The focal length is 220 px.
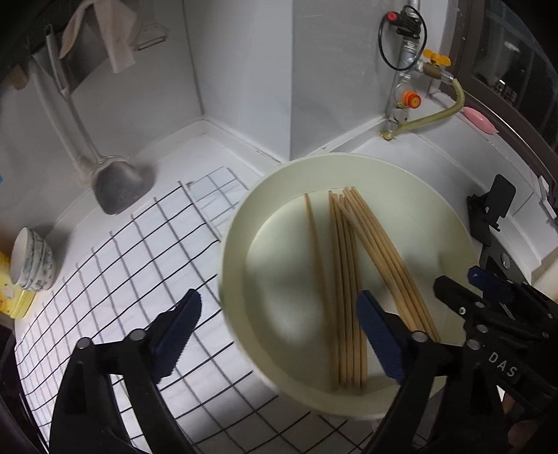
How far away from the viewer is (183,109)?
0.360 meters

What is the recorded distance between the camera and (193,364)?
0.643 feet

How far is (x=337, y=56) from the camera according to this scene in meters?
0.195

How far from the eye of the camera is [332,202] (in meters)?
0.277

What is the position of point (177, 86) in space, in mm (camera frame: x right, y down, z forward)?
(-199, -290, 312)

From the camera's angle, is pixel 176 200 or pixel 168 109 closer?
pixel 176 200

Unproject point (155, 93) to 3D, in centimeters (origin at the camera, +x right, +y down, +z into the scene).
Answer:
(-23.3, -26.5, 28.9)

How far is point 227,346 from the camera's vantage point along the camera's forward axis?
8.25 inches

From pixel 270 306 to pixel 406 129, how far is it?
18.41 inches

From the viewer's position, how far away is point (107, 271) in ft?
0.808

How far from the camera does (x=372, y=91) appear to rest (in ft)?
1.004

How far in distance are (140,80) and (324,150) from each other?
1.172 ft

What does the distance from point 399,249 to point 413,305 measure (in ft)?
0.248

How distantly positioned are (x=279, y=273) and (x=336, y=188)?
0.148 meters

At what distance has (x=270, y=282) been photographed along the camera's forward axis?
0.226 meters

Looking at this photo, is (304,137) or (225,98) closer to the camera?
(304,137)

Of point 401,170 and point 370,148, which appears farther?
point 370,148
